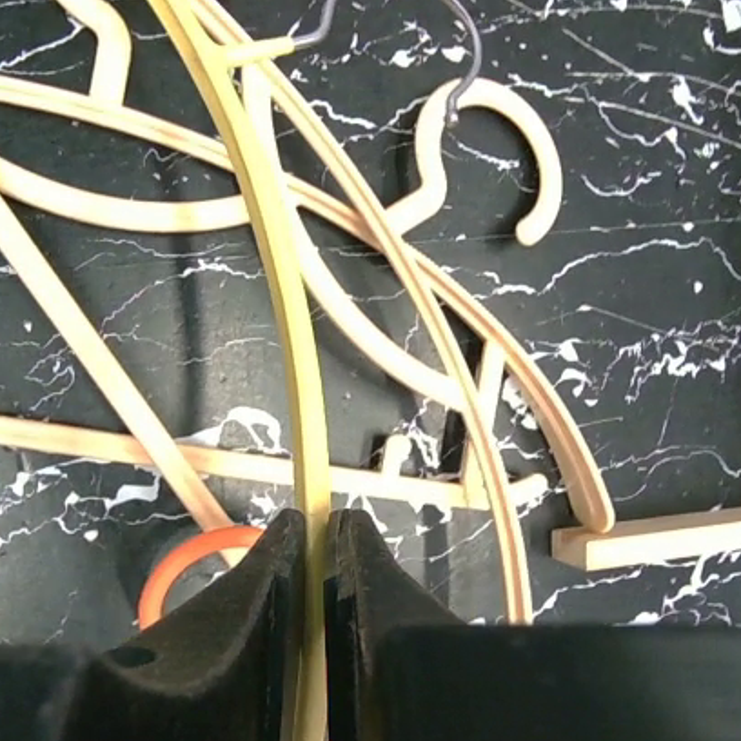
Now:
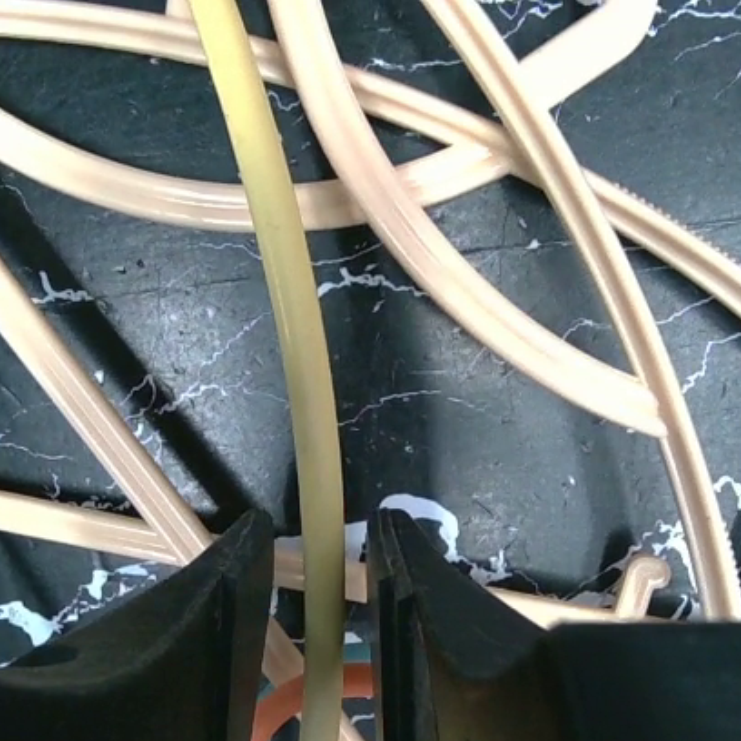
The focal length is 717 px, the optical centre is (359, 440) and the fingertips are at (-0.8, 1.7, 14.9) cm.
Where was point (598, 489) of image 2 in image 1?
[364, 401]
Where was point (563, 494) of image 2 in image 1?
[343, 405]
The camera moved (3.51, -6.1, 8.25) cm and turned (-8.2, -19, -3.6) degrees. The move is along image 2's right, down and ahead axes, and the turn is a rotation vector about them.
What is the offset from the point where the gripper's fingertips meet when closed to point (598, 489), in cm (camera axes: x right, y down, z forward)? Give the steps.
In image 1: (364, 401)
Lens distortion: small
Without the rotation = (364, 401) rotated by (8.2, 19, 3.6) degrees = (620, 298)
Parallax in y = 298 - 489 = -191 px
Pixels from centre = 298 - 440 = -142 px
Depth = (focal length × move down - pixels from centre × move ahead) / parallax = (717 × (-6.1) - (-142) × 8.25) / (-191) = (-4373.7 - (-1171.5)) / (-191) = -3202.2 / (-191) = 16.8 cm
Right of the camera = (x - centre x) × depth / focal length = (598 - 359) × 16.8 / 717 = 5.6 cm
Down from the camera = (y - centre y) × depth / focal length = (489 - 440) × 16.8 / 717 = 1.1 cm
From the fingertips = (right, down, depth) - fingertips = (5.6, 1.1, 16.8) - (-0.8, 1.7, 14.9) = (6.4, -0.6, 1.9) cm
Between the fingers? no
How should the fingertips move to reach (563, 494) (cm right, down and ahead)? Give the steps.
In image 1: (343, 405)
Lens distortion: small
Without the rotation = (343, 405) rotated by (8.2, 19, 3.6) degrees = (596, 302)
Parallax in y = 302 - 494 = -192 px
Pixels from centre = 302 - 440 = -138 px
Depth = (focal length × move down - pixels from centre × move ahead) / parallax = (717 × (-6.1) - (-138) × 8.25) / (-192) = (-4373.7 - (-1138.5)) / (-192) = -3235.2 / (-192) = 16.8 cm
Right of the camera = (x - centre x) × depth / focal length = (563 - 359) × 16.8 / 717 = 4.8 cm
Down from the camera = (y - centre y) × depth / focal length = (494 - 440) × 16.8 / 717 = 1.3 cm
From the fingertips = (right, down, depth) - fingertips = (4.8, 1.3, 16.8) - (-0.8, 1.7, 14.9) = (5.6, -0.4, 1.9) cm
Between the fingers? no
